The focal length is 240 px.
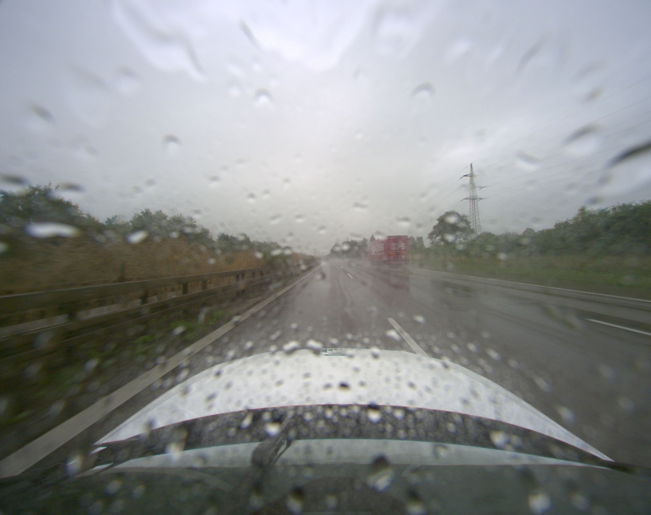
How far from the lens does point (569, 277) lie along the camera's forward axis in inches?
566

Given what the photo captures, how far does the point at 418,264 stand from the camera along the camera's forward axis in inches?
1107

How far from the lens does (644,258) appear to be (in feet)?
47.0

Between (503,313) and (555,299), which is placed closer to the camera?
(503,313)

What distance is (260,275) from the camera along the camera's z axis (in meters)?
13.4

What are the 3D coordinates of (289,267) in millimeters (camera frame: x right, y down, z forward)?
(-2971, 849, 18023)

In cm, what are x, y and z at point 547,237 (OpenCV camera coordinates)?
(1986, -169, 2223)

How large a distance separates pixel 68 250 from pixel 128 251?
1.05 metres

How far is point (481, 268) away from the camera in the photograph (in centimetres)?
2320

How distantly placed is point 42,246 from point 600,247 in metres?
28.5

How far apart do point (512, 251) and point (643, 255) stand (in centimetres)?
1127

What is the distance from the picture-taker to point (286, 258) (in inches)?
670

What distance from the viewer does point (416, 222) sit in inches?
1103

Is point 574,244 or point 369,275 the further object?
point 369,275

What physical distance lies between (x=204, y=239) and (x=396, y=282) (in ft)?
169

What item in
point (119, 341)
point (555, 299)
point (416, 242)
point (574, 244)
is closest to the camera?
point (119, 341)

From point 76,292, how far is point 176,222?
184 ft

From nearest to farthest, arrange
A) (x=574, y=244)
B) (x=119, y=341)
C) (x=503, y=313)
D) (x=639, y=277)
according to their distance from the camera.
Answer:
(x=119, y=341) < (x=503, y=313) < (x=639, y=277) < (x=574, y=244)

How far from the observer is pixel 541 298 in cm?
809

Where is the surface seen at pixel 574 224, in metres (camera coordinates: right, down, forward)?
(20.92, -2.64, 20.89)

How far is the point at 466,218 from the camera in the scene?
2830 inches

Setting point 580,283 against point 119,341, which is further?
point 580,283

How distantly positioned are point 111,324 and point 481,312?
25.4 ft
